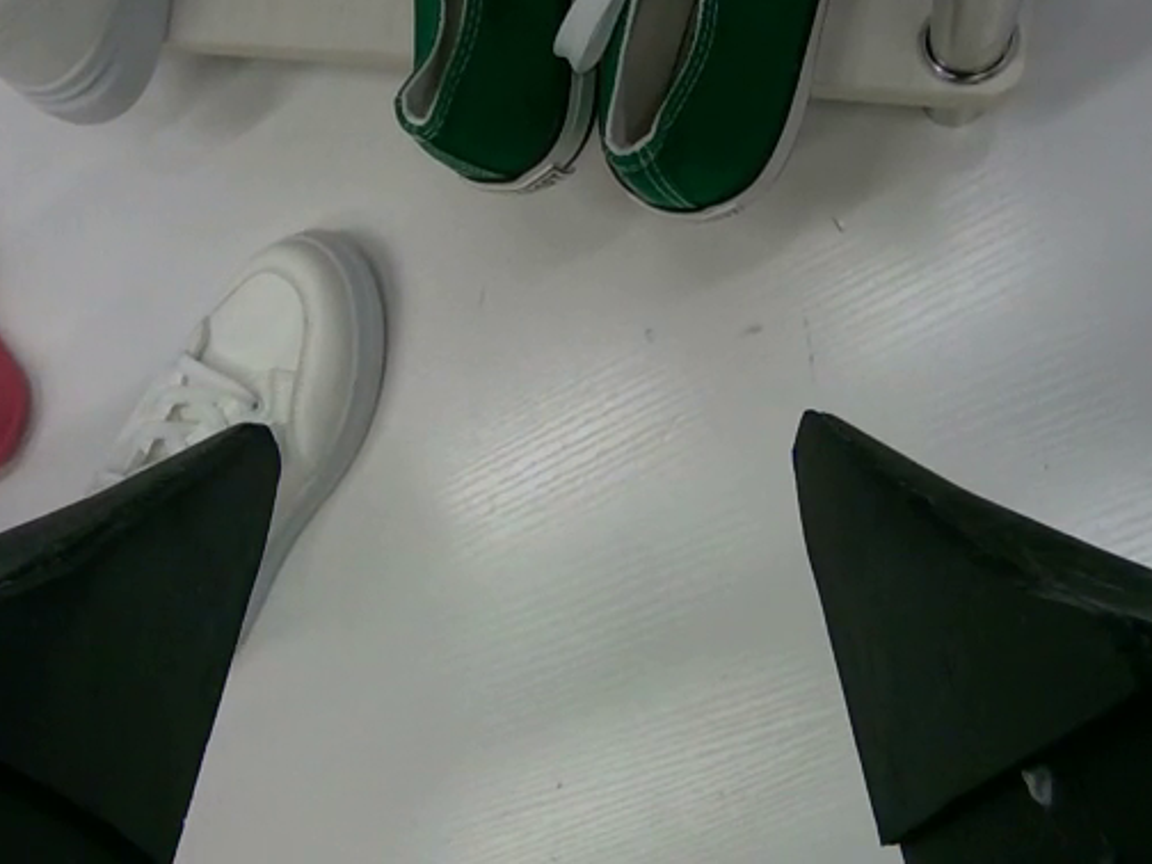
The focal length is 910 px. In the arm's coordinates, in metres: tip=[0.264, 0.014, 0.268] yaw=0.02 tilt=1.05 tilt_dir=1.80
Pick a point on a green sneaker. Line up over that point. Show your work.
Green sneaker: at (700, 8)
Where the gripper would land: (761, 443)
Error right in the picture ≈ 0.007 m (measured parallel to the ground, though from here the point appears left of the landing spot)
Error up in the picture ≈ 0.132 m
Picture right, in the arm's axes = (cos(yaw), sin(yaw)) = (cos(0.02), sin(0.02)) = (1.000, 0.020)
Picture up, in the arm's axes = (-sin(yaw), cos(yaw)) = (-0.020, 1.000)
Move = error right · picture right + error up · picture up = 0.007 · (1.000, 0.020) + 0.132 · (-0.020, 1.000) = (0.004, 0.132) m
Goal = tip + move = (0.264, 0.014) + (0.004, 0.132) = (0.268, 0.146) m
Length of the move = √(0.004² + 0.132²) = 0.132 m
Already lined up (within 0.02 m)? 0.132 ≥ 0.02, so no
